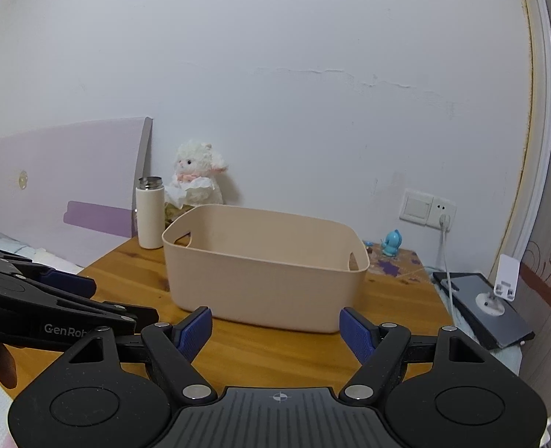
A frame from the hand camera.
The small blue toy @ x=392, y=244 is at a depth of 68 centimeters.
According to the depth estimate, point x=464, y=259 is 73 centimeters from the camera.
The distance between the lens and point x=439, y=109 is 62 centimeters.
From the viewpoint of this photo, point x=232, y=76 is 70 centimeters away.
